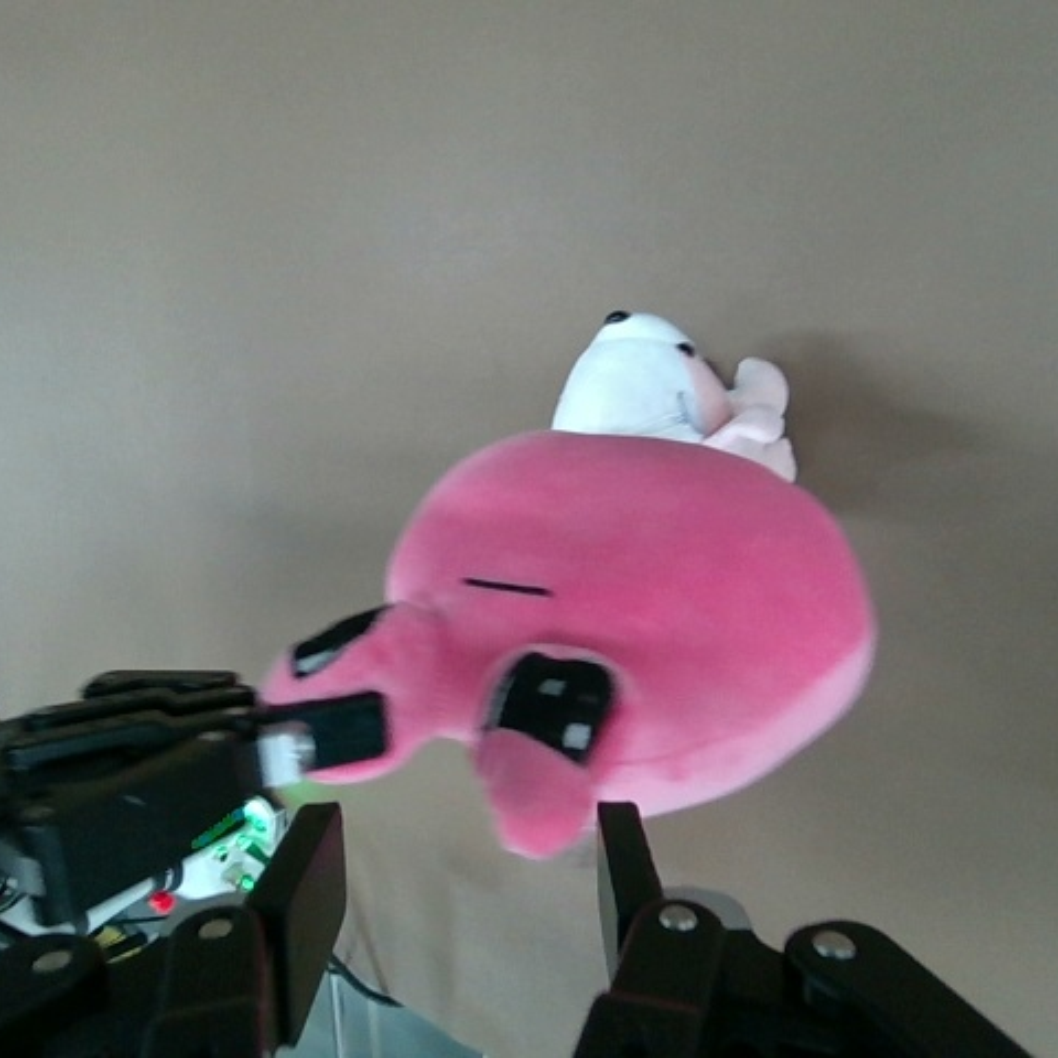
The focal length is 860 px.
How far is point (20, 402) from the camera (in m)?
1.173
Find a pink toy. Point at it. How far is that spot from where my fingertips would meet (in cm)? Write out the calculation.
Where the fingertips would meet: at (467, 843), depth ≈ 16.4 cm
Pink toy: at (633, 618), depth ≈ 23.2 cm
Forward = object depth - fingertip depth = 23.2 - 16.4 = 6.8 cm
Right of the fingertips ≈ 4.1 cm
Down from the fingertips ≈ -3.6 cm
Total distance = √(forward² + right² + down²) = √(6.8² + 4.1² + (-3.6)²) = 8.7 cm
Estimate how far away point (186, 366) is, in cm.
94.3
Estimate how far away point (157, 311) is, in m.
0.948
